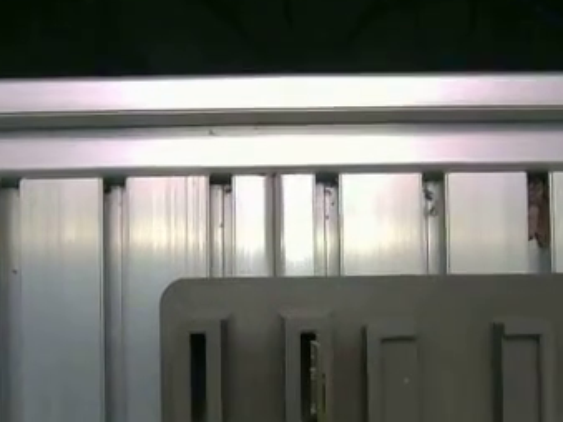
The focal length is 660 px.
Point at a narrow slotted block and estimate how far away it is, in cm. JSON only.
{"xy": [525, 394], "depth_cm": 22.8}
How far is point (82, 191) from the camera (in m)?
0.246
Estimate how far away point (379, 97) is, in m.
0.246
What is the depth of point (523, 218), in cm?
24.5
